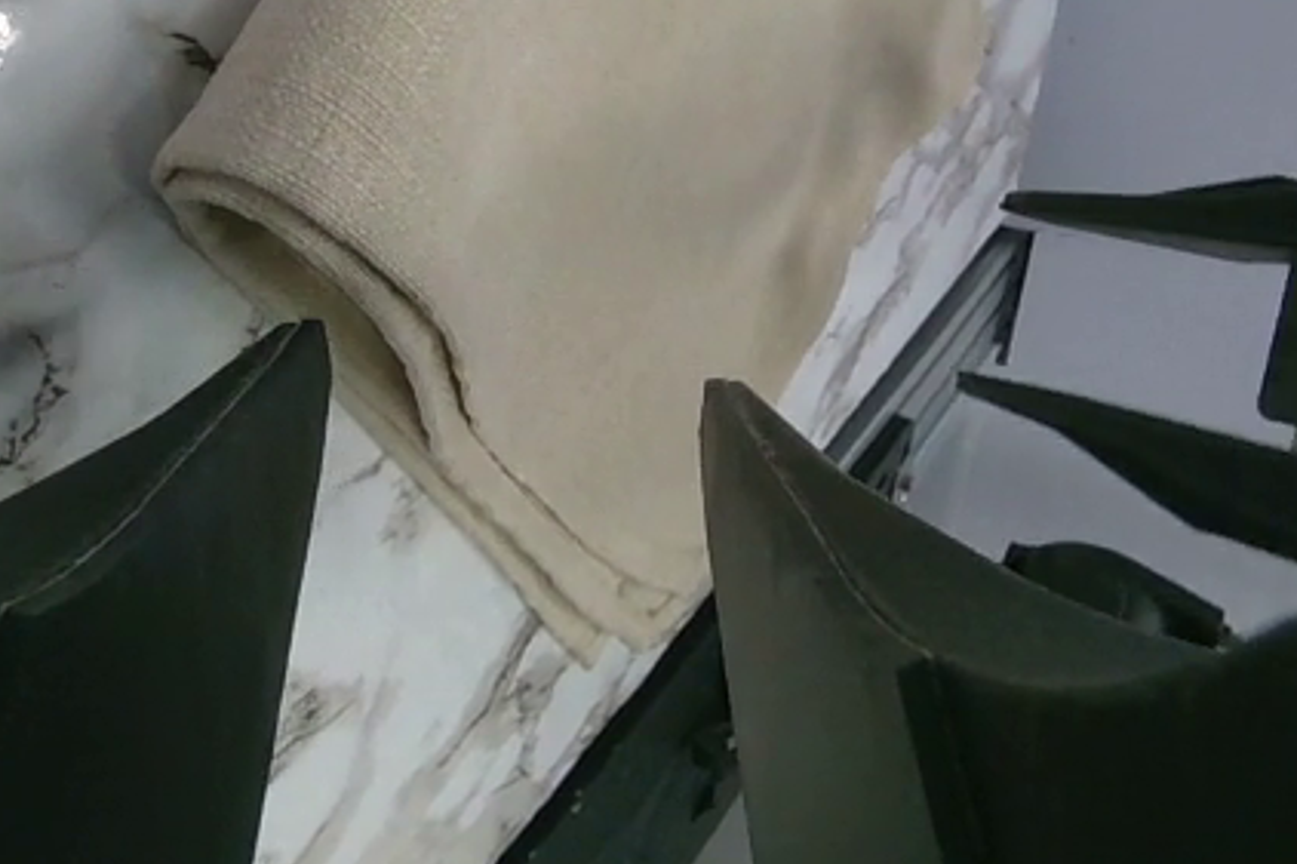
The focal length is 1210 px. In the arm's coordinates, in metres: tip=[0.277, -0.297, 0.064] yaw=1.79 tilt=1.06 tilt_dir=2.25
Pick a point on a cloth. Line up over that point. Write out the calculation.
Cloth: at (560, 118)
Where the gripper would land: (223, 302)
Offset right in the picture ≈ 0.079 m
Offset up in the picture ≈ 0.004 m
Picture right, in the arm's axes = (cos(yaw), sin(yaw)) = (cos(1.79), sin(1.79)) = (-0.217, 0.976)
Picture up, in the arm's axes = (-sin(yaw), cos(yaw)) = (-0.976, -0.217)
Move = offset right * picture right + offset up * picture up = 0.079 * (-0.217, 0.976) + 0.004 * (-0.976, -0.217) = (-0.021, 0.076) m
Target = tip + move = (0.277, -0.297) + (-0.021, 0.076) = (0.256, -0.221) m
Length of the move = sqrt((-0.021)^2 + 0.076^2) = 0.079 m
Lined up to begin with (within 0.02 m)? 0.079 >= 0.02, so no
